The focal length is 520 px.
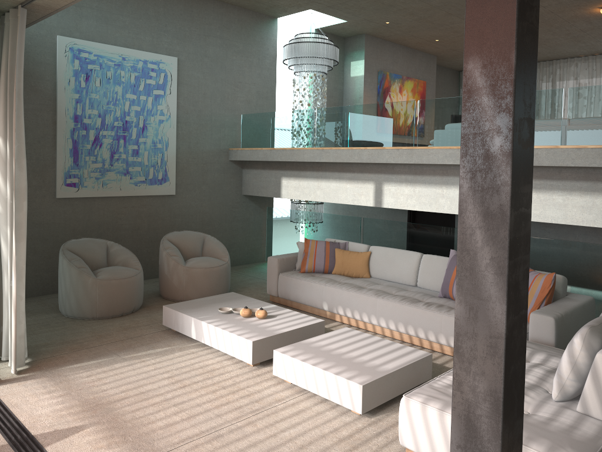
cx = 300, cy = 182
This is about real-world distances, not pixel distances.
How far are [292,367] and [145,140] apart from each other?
4.54 meters

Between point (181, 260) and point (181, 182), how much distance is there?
175 cm

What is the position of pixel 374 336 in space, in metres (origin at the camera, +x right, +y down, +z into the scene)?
(0.64, 1.34, 4.52)

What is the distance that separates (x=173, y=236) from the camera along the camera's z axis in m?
6.90

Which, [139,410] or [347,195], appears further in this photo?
[347,195]

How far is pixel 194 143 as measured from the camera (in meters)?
8.07

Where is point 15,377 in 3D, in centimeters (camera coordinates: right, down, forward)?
(-225, 154, 410)

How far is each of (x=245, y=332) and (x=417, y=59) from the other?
336 inches

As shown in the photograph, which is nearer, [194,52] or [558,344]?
[558,344]

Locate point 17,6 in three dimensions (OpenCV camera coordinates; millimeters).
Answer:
(-2263, -1407, 4153)

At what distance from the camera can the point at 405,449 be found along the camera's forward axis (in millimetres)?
3187

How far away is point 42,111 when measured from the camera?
647 cm

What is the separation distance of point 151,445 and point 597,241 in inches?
225

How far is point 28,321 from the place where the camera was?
18.1ft

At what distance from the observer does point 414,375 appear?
3971mm

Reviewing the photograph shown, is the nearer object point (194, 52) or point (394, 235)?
point (394, 235)

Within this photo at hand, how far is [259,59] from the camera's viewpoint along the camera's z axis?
8916 millimetres

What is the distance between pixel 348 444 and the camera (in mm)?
3231

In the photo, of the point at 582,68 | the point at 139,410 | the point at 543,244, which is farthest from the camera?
the point at 582,68

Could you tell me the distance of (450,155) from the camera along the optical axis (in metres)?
5.72

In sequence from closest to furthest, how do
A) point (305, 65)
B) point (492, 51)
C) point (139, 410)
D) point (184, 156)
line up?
point (492, 51) < point (139, 410) < point (184, 156) < point (305, 65)

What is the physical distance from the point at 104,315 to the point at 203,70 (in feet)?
13.4

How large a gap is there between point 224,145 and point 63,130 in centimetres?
256
